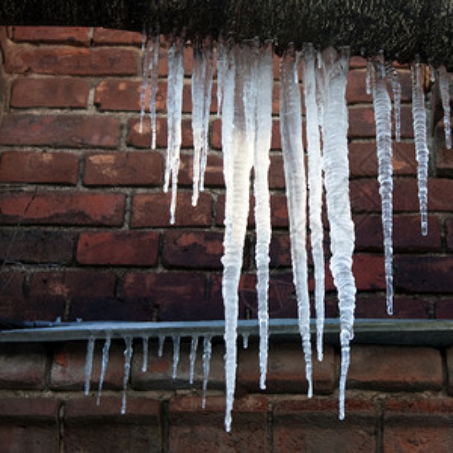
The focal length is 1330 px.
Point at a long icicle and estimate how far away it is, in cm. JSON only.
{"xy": [316, 189], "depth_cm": 170.2}
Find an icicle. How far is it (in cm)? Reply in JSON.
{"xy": [337, 197], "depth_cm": 167.2}
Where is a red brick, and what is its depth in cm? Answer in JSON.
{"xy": [73, 61], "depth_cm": 231.4}
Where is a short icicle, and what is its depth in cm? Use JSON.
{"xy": [295, 192], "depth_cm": 171.3}
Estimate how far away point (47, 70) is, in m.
2.302
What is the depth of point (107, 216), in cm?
214.3
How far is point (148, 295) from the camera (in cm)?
207.2
